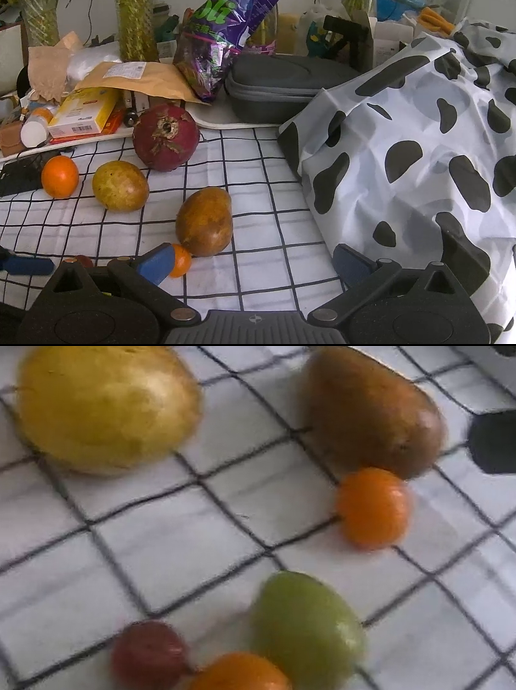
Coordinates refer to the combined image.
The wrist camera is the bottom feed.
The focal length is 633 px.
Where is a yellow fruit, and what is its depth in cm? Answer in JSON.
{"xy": [110, 396], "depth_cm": 18.7}
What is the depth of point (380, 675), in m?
0.195
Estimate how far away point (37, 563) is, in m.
0.201
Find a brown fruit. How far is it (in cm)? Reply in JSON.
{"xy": [372, 409], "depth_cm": 21.4}
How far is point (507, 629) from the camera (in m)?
0.209
